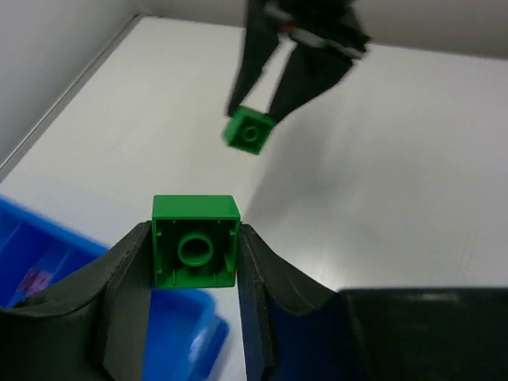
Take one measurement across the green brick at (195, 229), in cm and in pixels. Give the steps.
Physical span ≈ 3.6 cm
Edges: (195, 196), (195, 287)
Span in the image = 287 − 196 = 91 px
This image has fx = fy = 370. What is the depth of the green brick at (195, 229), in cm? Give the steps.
Distance from the camera = focal length × physical span ÷ span in the image = 370 × 3.6 ÷ 91 = 14.6 cm
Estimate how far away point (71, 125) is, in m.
0.576
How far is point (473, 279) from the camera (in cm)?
32.7
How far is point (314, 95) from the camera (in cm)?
28.4
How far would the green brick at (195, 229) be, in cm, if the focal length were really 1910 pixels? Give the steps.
Distance from the camera = focal length × physical span ÷ span in the image = 1910 × 3.6 ÷ 91 = 75.6 cm
